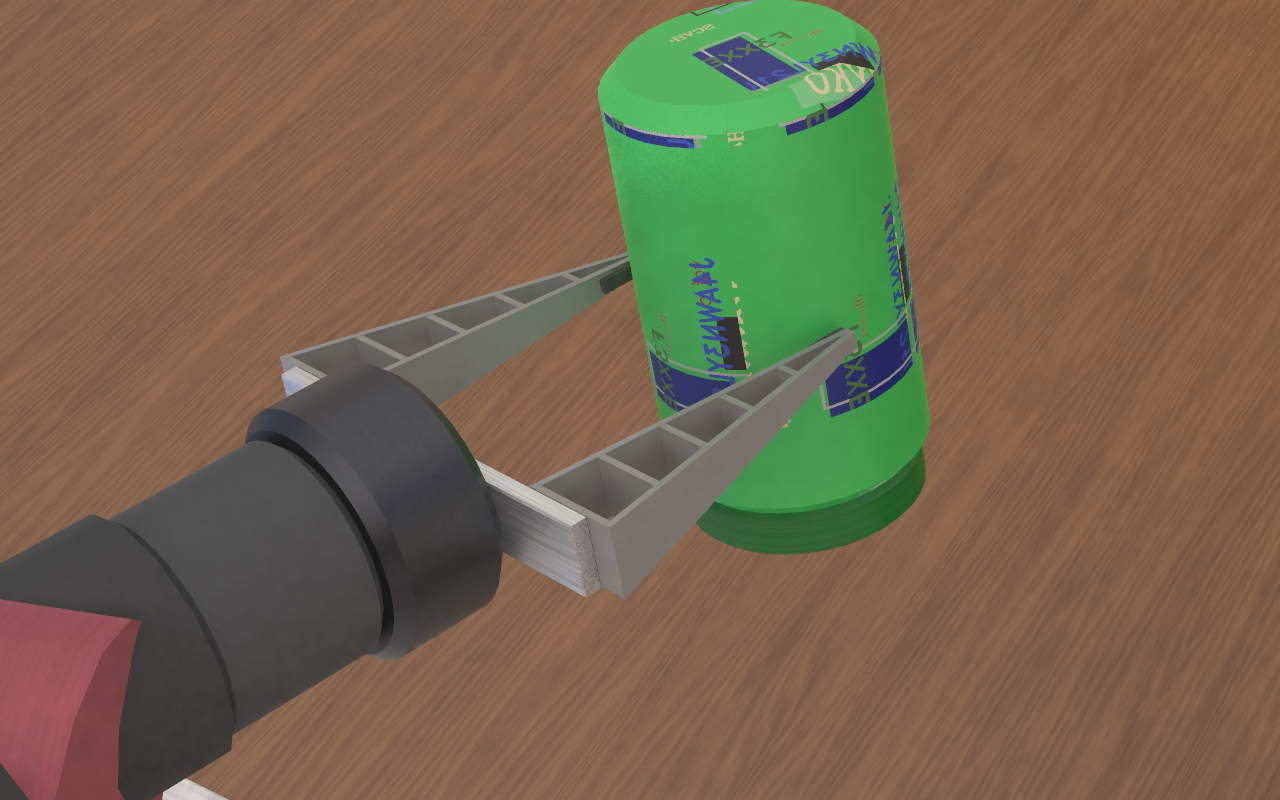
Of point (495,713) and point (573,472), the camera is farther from point (495,713).
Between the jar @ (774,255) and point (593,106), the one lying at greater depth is point (593,106).
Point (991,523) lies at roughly 2.13 meters from the camera.
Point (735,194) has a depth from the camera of 0.78 meters.
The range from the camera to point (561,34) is 2.56 meters.
